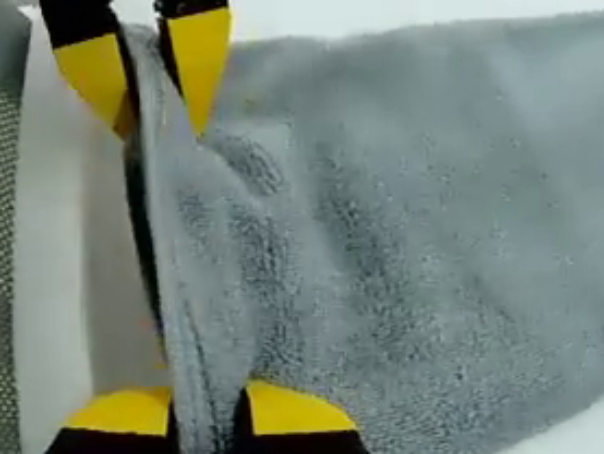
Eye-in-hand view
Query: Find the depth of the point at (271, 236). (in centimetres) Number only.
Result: 14.8
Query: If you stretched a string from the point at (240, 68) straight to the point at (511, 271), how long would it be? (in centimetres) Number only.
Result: 13.5
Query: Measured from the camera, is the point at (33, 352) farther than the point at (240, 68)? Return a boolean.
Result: False
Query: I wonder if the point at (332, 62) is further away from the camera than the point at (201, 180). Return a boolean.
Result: True
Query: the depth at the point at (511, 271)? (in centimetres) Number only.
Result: 16.1
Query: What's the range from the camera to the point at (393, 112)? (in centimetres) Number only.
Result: 18.5
